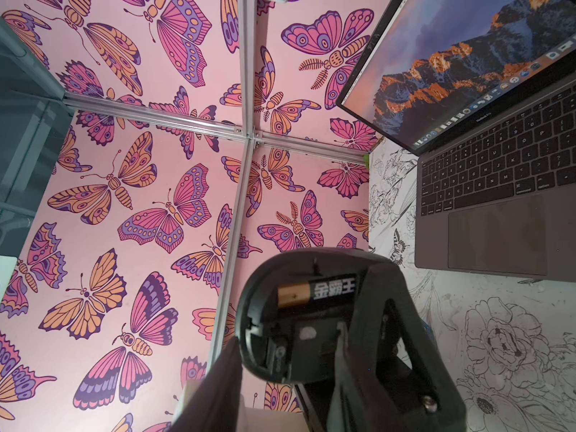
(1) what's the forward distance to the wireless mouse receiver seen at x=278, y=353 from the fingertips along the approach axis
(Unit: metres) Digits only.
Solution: 0.006
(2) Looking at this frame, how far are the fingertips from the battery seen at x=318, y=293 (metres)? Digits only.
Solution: 0.027
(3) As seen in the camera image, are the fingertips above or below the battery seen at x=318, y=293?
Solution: below
